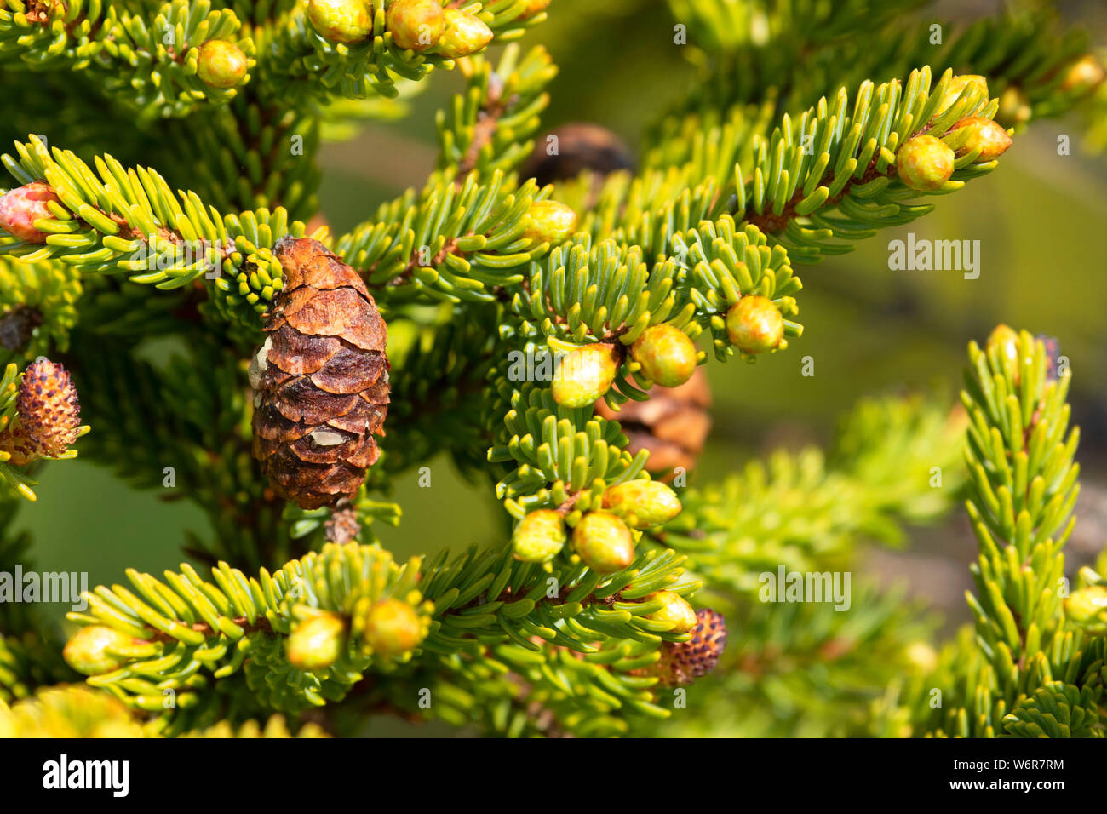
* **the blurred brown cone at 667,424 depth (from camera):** 178 millimeters
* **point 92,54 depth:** 144 millimeters
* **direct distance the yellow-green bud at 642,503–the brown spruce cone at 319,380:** 39 millimeters
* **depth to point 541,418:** 138 millimeters
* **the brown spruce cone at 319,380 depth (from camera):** 135 millimeters
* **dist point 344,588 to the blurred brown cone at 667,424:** 69 millimeters
